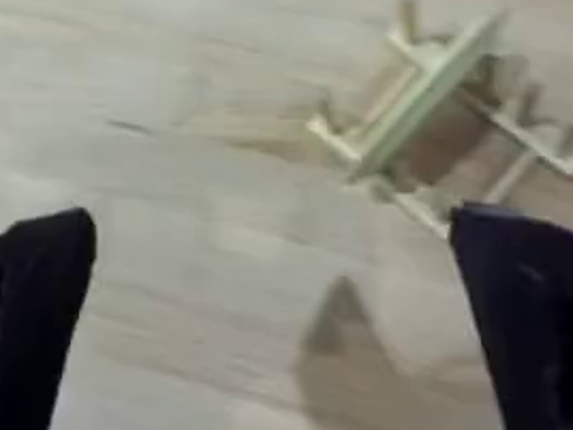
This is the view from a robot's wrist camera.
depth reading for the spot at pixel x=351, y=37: 459 mm
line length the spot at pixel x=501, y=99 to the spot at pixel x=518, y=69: 22 mm
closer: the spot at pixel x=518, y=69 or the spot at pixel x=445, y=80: The spot at pixel x=445, y=80
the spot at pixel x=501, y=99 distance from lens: 431 mm
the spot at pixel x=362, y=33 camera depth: 458 mm
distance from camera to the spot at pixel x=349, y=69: 455 mm
